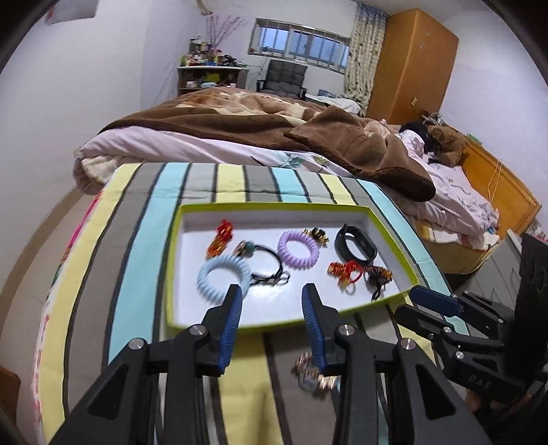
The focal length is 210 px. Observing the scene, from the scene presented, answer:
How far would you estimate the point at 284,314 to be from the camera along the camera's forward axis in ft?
0.650

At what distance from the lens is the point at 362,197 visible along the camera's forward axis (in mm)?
399

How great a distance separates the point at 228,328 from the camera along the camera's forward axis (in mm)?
84

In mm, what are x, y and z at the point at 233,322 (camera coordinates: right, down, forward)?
(-18, 42, 94)

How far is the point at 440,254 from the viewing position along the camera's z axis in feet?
2.098

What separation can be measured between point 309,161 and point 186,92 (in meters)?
2.189

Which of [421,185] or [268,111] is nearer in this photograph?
[421,185]

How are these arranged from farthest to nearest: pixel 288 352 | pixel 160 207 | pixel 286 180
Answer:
pixel 286 180 > pixel 160 207 > pixel 288 352

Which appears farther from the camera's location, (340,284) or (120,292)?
(340,284)

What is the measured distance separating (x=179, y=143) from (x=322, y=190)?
1.309ft

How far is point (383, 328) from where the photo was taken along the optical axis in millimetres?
202

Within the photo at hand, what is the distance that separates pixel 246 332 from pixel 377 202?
1.210ft

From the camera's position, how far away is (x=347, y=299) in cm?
22.2

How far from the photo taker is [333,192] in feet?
1.254

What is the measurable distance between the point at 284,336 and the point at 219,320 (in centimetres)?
11.9

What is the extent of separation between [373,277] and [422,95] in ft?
7.218

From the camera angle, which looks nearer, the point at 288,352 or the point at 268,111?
the point at 288,352

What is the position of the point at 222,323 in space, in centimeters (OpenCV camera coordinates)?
(-2.1, 3.8, 8.5)

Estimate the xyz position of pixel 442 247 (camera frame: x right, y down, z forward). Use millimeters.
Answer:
(665, 44, 616)

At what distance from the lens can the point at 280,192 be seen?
34.3cm

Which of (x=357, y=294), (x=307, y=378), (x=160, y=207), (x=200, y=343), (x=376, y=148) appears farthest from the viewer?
(x=376, y=148)

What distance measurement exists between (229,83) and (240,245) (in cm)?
248.2

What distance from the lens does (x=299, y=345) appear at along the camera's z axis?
0.180 metres
